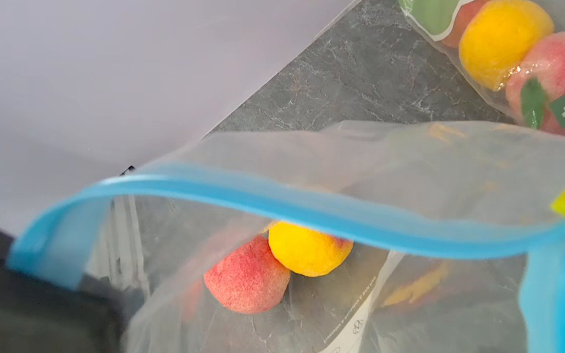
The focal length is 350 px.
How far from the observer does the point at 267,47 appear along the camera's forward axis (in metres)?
0.550

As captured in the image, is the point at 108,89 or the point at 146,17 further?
the point at 108,89

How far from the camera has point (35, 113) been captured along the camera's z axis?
1.677 feet

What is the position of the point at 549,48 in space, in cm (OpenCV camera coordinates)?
(20.6, -9.2, 25.4)

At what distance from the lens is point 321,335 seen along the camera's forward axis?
31.0 centimetres

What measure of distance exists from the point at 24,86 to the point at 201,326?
373mm

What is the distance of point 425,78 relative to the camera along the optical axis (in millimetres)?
384

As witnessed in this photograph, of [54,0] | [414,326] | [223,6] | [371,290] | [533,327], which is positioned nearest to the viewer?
[533,327]

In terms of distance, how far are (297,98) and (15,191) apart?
462mm

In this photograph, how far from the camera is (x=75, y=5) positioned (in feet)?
1.474

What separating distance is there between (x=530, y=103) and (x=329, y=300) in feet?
0.751

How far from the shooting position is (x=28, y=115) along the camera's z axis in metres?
0.510

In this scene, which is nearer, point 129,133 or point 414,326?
point 414,326

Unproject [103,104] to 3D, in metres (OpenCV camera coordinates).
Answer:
(-0.256, -0.095, 0.529)

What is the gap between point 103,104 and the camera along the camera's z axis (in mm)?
530

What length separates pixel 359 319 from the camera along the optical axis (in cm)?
29.9

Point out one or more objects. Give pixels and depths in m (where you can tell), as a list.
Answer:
- pink peach (247, 277): 0.298 m
- yellow fruit (309, 248): 0.271 m
- blue zipper strip (296, 210)

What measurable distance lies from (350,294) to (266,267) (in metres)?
0.083
